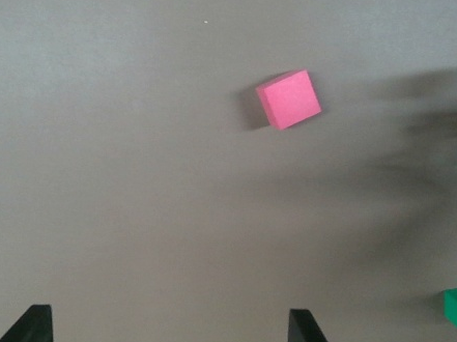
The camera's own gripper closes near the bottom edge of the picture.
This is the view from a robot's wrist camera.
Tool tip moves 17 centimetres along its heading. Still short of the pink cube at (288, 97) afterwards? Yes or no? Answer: yes
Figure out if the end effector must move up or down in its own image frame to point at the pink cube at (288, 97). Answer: Judging by the wrist camera, the tool tip reaches alignment with the pink cube at (288, 97) by moving up.
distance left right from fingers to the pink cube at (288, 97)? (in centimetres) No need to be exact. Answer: Measured left/right from the fingertips, the pink cube at (288, 97) sits 13 centimetres to the right.
